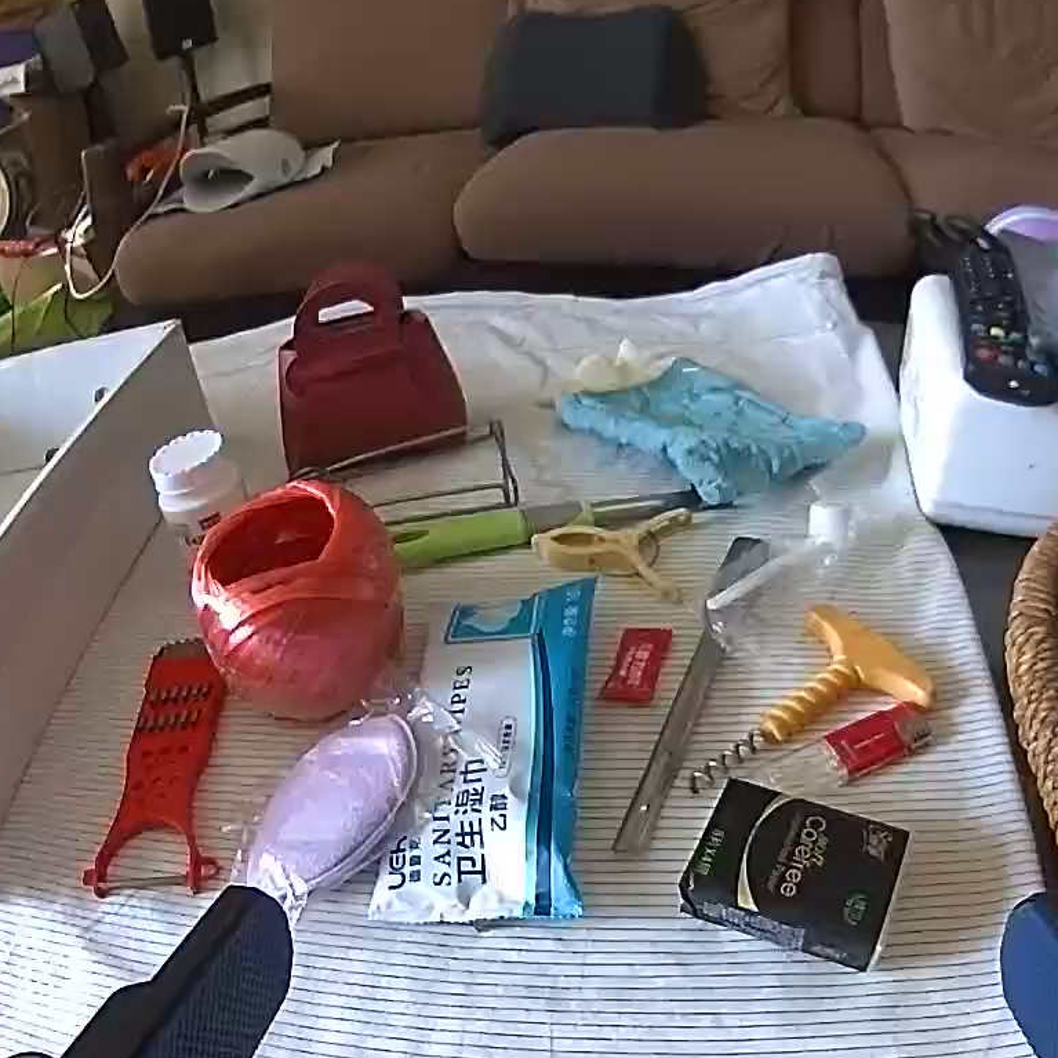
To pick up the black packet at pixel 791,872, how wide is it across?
0.072 m
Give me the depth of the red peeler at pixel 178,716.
0.375 m
